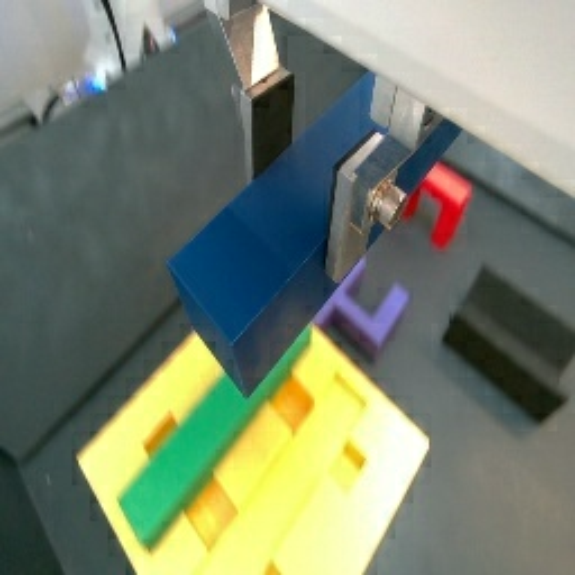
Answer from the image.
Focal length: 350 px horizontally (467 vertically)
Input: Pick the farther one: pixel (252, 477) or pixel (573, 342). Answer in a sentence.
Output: For pixel (252, 477) versus pixel (573, 342), the deeper object is pixel (573, 342).
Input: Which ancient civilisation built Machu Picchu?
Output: Machu Picchu was built by the Inca civilisation in the 15th century.
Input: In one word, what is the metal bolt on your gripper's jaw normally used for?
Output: Fastening
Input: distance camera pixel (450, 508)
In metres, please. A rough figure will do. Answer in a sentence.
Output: The estimated depth of pixel (450, 508) from the camera is 0.34 m.
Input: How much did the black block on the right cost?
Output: I can't tell what the black block cost from the photo.
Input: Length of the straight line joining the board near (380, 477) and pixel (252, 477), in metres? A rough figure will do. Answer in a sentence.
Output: From the board near (380, 477) to pixel (252, 477) it is 0.11 m.
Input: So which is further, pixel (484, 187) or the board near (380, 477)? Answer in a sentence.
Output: Of pixel (484, 187) and the board near (380, 477), the camera is farther from pixel (484, 187).
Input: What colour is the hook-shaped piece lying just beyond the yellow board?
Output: The hook-shaped piece is purple.
